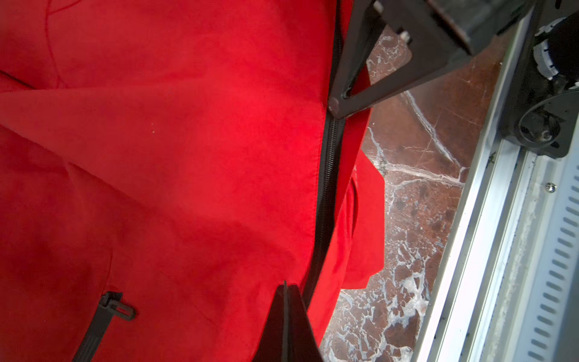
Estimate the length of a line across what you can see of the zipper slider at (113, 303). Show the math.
Actual span: about 3.1 cm
Edge pixels: (101, 297), (135, 313)
Apparent span = sqrt((135 - 101)^2 + (313 - 297)^2) = 38 px
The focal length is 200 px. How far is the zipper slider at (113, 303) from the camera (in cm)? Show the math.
Distance from the camera = focal length * actual span / apparent span = 200 * 3.1 / 38 = 16.3 cm
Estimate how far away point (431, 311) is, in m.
0.200
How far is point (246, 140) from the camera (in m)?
0.162
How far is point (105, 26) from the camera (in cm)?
15.6
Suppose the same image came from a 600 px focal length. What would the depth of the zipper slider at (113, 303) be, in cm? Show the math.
Distance from the camera = focal length * actual span / apparent span = 600 * 3.1 / 38 = 48.9 cm
